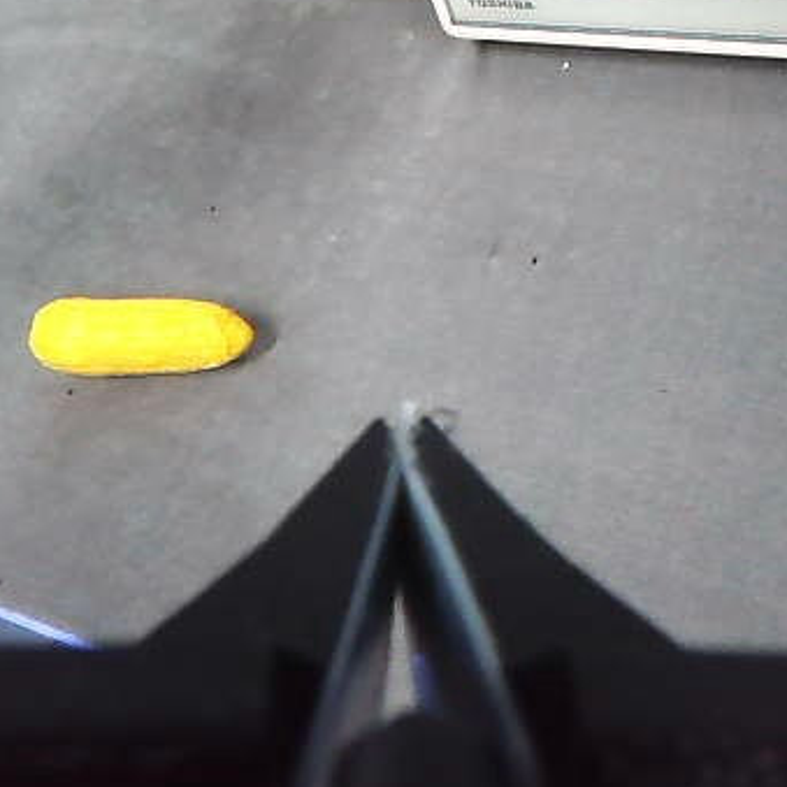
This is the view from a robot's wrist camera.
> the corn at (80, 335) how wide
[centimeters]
around 3.9 cm
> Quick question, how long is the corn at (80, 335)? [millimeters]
around 127 mm
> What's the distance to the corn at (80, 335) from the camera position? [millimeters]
around 573 mm
